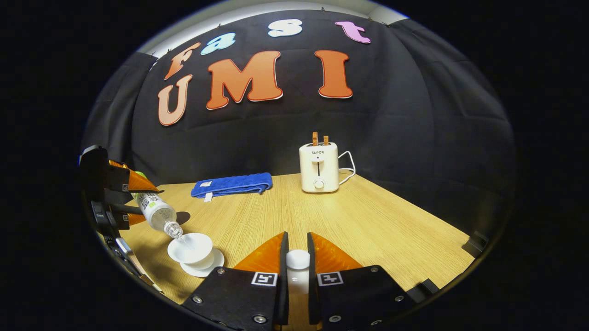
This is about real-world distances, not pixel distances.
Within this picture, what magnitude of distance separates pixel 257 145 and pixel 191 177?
44.5 centimetres

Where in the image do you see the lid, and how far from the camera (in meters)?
(297, 259), 0.096 meters

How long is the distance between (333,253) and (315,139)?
47.8cm

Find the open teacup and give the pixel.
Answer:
(190, 248)

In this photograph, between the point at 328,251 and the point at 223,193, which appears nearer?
the point at 328,251

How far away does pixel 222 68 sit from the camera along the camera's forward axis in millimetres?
508

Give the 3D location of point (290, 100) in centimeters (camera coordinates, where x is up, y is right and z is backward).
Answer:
(34.9, -2.0, -59.4)

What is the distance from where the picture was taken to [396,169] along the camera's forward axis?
591 mm

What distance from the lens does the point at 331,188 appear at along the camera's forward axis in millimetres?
458

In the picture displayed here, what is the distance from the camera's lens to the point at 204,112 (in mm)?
579

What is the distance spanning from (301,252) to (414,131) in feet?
2.307

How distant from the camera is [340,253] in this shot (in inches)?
3.79

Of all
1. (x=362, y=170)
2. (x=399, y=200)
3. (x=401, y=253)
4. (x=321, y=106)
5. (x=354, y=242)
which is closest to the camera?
(x=401, y=253)

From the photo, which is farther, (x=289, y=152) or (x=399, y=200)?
(x=289, y=152)

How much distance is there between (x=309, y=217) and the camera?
0.332 metres

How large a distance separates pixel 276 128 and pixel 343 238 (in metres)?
0.562

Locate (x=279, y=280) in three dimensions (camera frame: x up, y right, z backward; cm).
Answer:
(-7.8, -1.0, -6.6)

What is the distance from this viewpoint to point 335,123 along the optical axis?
0.637m

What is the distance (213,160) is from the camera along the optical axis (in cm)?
66.3
